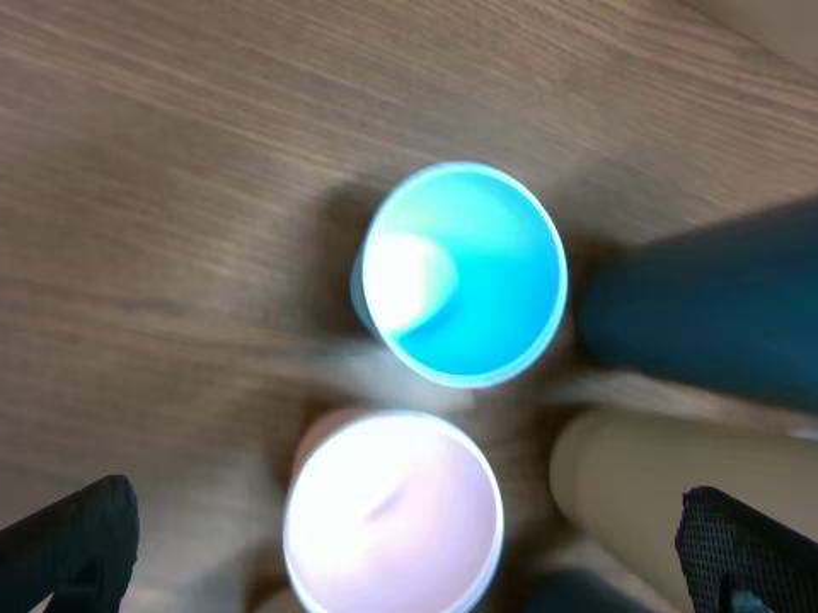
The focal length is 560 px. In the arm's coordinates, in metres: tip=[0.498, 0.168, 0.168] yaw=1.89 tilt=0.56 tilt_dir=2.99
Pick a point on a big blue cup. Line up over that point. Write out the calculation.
Big blue cup: at (460, 205)
Where the gripper would land: (306, 391)
Offset right in the image ≈ 0.054 m
Offset up in the image ≈ 0.080 m
Image right, in the arm's axes = (cos(yaw), sin(yaw)) = (cos(1.89), sin(1.89)) = (-0.314, 0.949)
Image up, in the arm's axes = (-sin(yaw), cos(yaw)) = (-0.949, -0.314)
Move = offset right × image right + offset up × image up = 0.054 × (-0.314, 0.949) + 0.080 × (-0.949, -0.314) = (-0.093, 0.026) m
New position = tip + move = (0.498, 0.168) + (-0.093, 0.026) = (0.405, 0.194) m
Distance to move = √((-0.093)² + 0.026²) = 0.097 m
Already lined up (within 0.02 m)? 0.097 ≥ 0.02, so no
